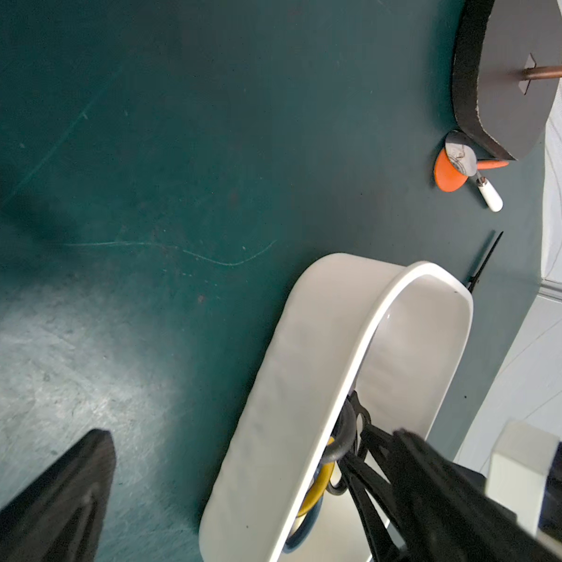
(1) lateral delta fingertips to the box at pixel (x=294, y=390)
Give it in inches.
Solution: 0.9 to the right
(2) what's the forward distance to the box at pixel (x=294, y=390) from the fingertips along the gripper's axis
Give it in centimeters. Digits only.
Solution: 6.2
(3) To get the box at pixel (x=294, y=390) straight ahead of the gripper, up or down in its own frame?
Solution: down
